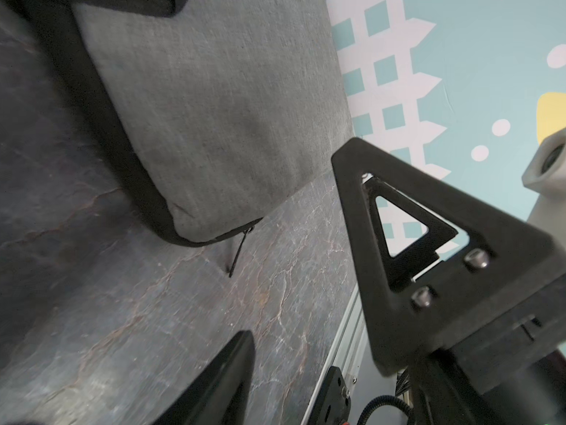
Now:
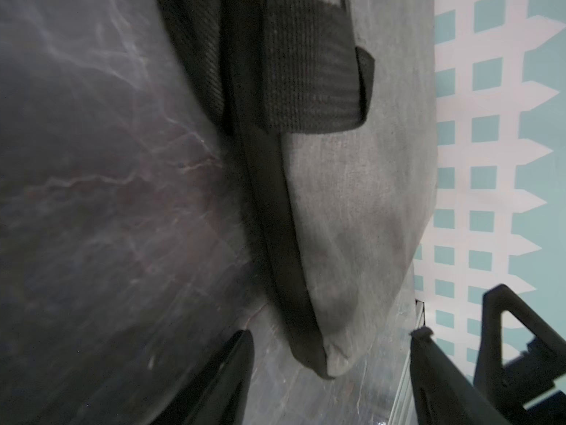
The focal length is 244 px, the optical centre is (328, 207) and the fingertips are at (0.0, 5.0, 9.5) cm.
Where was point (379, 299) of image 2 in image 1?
[247, 190]
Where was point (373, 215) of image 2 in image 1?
[225, 113]
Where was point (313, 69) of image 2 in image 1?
out of view
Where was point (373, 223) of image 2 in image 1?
[227, 121]
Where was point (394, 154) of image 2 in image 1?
[249, 67]
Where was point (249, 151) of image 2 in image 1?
[41, 25]
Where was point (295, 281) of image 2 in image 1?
[123, 147]
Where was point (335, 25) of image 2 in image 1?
out of view
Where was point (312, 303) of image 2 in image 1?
[143, 165]
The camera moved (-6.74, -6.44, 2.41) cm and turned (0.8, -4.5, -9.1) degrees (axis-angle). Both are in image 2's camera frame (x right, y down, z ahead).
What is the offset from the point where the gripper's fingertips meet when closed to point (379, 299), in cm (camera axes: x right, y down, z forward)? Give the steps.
Match in image 1: (247, 190)
Lens distortion: small
Corrected for the turn = (247, 190) rotated by (-0.8, 4.5, 9.1) degrees = (271, 183)
Shift in y = 183 − 299 = -116 px
Pixels from centre = 183 − 207 = -24 px
Depth = (focal length × move down − pixels from centre × move ahead) / shift = (244 × (-6.44) − (-24) × 2.41) / (-116) = (-1571.36 − (-57.84)) / (-116) = -1513.52 / (-116) = 13.0 cm
Right of the camera ≈ 2.7 cm
Down from the camera ≈ 4.6 cm
From the fingertips = (right, down, depth) − fingertips = (2.7, 4.6, 13.0) − (0.0, 5.0, 9.5) = (2.7, -0.4, 3.5) cm
Between the fingers? no
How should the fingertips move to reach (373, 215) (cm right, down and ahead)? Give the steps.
Match in image 1: (225, 113)
Lens distortion: small
Corrected for the turn = (225, 113) rotated by (-0.8, 4.5, 9.1) degrees = (262, 106)
Shift in x = 262 − 373 = -111 px
Pixels from centre = 262 − 328 = -66 px
Depth = (focal length × move right − pixels from centre × move ahead) / shift = (244 × (-6.74) − (-66) × 2.41) / (-111) = (-1644.56 − (-159.06)) / (-111) = -1485.5 / (-111) = 13.4 cm
Right of the camera = (x − centre x) × depth / focal length = (373 − 328) × 13.4 / 244 = 2.5 cm
Down from the camera = (y − centre y) × depth / focal length = (215 − 207) × 13.4 / 244 = 0.4 cm
From the fingertips = (right, down, depth) − fingertips = (2.5, 0.4, 13.4) − (0.0, 5.0, 9.5) = (2.5, -4.6, 3.9) cm
Between the fingers? no
